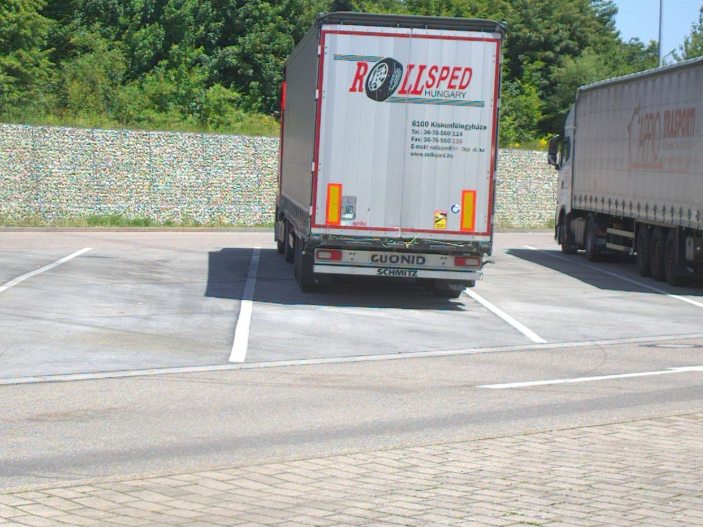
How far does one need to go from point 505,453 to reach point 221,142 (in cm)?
4405

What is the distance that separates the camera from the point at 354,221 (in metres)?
26.8

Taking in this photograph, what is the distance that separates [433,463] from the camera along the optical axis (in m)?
10.4

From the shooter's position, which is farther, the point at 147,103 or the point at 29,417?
the point at 147,103

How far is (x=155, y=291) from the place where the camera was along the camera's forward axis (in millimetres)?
27873

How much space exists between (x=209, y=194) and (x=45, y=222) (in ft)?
22.7

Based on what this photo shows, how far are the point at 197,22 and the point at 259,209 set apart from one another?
6334mm

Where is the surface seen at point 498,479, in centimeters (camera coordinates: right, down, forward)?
(75, 110, 998)

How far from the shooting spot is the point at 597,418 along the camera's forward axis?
554 inches

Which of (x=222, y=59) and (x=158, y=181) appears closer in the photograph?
(x=158, y=181)

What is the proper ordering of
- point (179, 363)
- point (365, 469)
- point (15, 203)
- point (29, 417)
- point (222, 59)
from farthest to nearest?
point (222, 59) → point (15, 203) → point (179, 363) → point (29, 417) → point (365, 469)

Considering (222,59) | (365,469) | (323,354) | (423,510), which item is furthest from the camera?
(222,59)

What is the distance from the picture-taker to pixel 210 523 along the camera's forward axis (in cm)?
847

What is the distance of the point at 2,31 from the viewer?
52101mm

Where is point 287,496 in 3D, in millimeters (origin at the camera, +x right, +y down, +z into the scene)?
(-306, 1096, 9191)

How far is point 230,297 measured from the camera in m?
27.4

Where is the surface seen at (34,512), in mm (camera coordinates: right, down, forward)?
(-1394, 1091, 8498)

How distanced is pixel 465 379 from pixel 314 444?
5363 mm

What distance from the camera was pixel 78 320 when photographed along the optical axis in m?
22.5

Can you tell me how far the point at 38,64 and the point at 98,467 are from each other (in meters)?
42.3

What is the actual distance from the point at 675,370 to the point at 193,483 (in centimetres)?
1009

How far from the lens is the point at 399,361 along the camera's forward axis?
1959cm

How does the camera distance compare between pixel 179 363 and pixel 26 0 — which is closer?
pixel 179 363
